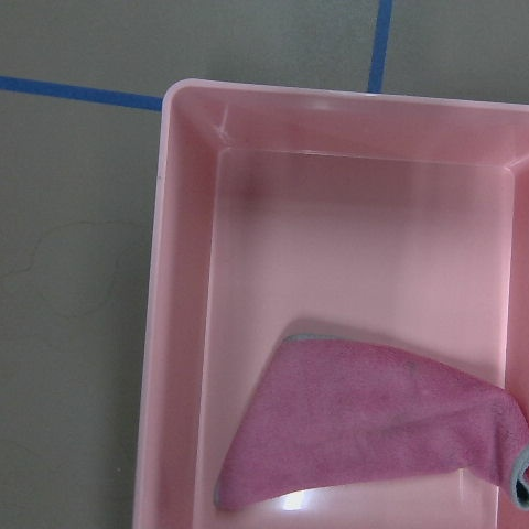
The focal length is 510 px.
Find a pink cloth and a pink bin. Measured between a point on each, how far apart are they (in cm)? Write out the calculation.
Pink cloth: pixel (342, 412), depth ≈ 35.7 cm
Pink bin: pixel (425, 226), depth ≈ 37.9 cm
Offset across the image ≈ 14.6 cm
Depth offset = 37.9 - 35.7 = 2.2 cm
Straight-line distance = √(offset across the image² + depth offset²) = √(14.6² + 2.2²) = 14.8 cm
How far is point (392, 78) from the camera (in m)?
0.383
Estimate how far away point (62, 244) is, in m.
0.371
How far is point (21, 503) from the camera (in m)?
0.365
